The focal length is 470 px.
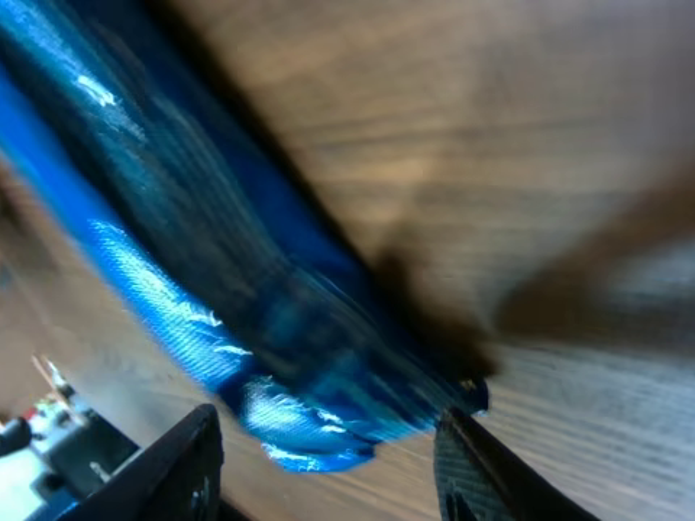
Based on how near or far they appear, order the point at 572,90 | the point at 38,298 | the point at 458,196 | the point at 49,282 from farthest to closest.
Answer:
1. the point at 38,298
2. the point at 49,282
3. the point at 458,196
4. the point at 572,90

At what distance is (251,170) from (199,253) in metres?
0.020

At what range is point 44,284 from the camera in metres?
0.382

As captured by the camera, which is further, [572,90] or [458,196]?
[458,196]

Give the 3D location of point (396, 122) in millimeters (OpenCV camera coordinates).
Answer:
(8, -24, 81)

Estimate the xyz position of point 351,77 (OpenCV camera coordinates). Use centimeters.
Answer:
(0.1, -3.2, 8.1)

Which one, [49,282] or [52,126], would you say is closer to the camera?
[52,126]

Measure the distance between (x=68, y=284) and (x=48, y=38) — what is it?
290mm

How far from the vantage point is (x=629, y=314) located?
0.249 ft

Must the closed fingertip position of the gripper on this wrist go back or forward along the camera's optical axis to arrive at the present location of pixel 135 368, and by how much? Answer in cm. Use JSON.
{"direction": "forward", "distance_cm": 24.9}

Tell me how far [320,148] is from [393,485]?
0.434 feet

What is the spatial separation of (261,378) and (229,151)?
0.044 m

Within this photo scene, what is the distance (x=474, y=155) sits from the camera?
7.6cm

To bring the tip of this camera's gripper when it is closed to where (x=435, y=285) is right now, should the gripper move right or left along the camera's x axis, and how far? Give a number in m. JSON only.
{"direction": "right", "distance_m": 0.023}

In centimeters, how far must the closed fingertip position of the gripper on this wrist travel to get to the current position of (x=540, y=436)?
4.9

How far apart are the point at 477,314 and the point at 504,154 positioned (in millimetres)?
36

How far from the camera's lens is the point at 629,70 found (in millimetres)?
57

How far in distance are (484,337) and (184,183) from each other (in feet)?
0.220

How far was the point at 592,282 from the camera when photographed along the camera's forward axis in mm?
76

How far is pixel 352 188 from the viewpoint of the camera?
0.097 metres

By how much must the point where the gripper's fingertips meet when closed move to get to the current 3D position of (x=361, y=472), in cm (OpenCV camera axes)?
(1.0, 4.9, 9.0)

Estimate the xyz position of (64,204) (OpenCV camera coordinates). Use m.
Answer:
(-0.052, -0.010, 0.083)

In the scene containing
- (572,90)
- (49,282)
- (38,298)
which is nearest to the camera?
(572,90)

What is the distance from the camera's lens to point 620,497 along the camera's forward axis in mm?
102

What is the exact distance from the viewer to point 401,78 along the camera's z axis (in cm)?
7.5

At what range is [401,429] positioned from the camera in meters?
0.095

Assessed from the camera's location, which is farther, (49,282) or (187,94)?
(49,282)
